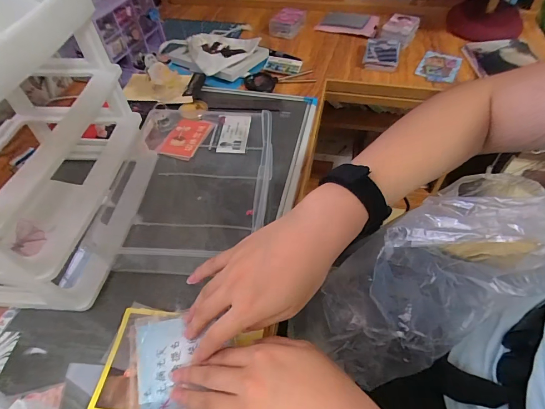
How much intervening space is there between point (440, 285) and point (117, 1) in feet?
2.237

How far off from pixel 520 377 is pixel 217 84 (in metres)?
0.585

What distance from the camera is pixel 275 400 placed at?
0.216 metres

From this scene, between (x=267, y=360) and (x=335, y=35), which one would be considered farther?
(x=335, y=35)

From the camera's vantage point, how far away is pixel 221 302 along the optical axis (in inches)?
10.11

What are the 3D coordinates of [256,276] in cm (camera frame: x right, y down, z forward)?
(-1.2, 5.4, 24.0)

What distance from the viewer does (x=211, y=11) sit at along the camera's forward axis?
859 mm

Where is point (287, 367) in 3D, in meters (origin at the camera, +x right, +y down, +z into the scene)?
(0.011, 0.116, 0.230)

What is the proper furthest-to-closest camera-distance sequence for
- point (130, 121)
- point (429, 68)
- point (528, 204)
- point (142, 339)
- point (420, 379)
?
point (429, 68) > point (130, 121) > point (420, 379) > point (142, 339) > point (528, 204)

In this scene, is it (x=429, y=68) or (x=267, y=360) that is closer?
(x=267, y=360)

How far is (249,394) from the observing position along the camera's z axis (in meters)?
0.223

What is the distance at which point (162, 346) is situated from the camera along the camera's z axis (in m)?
0.291

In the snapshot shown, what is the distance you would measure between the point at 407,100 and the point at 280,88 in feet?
0.818

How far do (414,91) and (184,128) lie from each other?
42.7 cm

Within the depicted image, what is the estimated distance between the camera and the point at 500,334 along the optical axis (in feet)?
1.073

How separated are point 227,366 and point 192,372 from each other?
0.117 feet

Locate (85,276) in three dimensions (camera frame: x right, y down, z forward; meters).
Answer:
(-0.193, 0.074, 0.332)

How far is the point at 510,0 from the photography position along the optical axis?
72.0 centimetres

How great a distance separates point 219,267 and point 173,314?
0.275 ft

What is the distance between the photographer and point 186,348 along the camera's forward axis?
29.2 centimetres

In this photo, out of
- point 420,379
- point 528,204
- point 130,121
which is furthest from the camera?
point 130,121

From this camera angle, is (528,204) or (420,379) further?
(420,379)

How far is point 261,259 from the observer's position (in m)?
0.245
